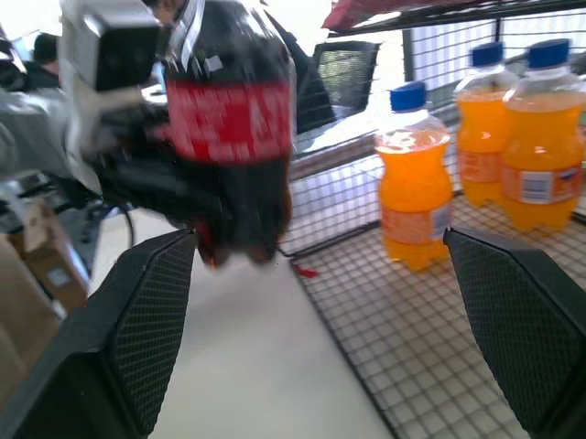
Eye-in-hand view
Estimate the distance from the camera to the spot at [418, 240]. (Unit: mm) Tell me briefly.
Approximately 312 millimeters.
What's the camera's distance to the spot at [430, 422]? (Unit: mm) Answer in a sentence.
The camera is 218 millimeters from the spot at [430, 422].
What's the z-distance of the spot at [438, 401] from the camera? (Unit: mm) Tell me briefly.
228 millimeters.
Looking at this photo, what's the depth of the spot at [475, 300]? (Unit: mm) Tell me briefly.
Roughly 86 millimeters.
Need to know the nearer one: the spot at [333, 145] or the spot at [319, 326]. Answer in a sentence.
The spot at [319, 326] is the nearer one.
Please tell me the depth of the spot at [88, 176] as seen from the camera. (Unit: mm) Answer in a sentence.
I'd say 223 millimeters.
